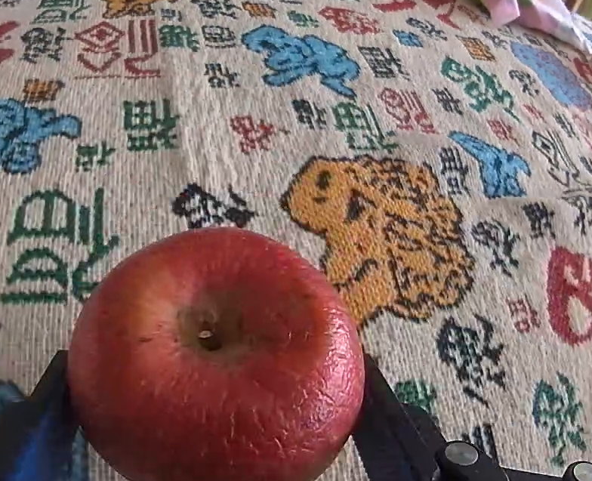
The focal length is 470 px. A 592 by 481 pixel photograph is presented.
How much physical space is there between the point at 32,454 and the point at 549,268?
24.5 cm

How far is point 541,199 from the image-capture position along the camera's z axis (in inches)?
9.71

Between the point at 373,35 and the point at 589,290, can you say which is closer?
the point at 589,290

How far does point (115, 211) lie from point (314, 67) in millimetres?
158

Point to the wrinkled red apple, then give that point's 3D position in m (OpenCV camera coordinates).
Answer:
(216,369), at (-0.014, 0.024, 0.082)

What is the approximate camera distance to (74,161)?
0.190 meters

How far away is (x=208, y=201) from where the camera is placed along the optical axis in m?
0.195

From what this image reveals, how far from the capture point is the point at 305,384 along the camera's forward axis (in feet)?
0.277

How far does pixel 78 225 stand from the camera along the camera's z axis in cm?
17.3

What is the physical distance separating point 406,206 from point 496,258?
54 millimetres

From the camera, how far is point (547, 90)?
1.148 feet

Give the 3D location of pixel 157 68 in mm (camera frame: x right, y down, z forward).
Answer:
(-75, -97, 240)

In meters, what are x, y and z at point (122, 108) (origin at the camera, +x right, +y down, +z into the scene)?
(-0.086, -0.067, 0.217)

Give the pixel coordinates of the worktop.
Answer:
(369, 101)

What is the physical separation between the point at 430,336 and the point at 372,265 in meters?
0.039

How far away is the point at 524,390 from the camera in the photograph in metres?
0.181

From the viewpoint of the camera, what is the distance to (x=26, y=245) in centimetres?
16.1

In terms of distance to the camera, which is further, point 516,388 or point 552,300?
point 552,300
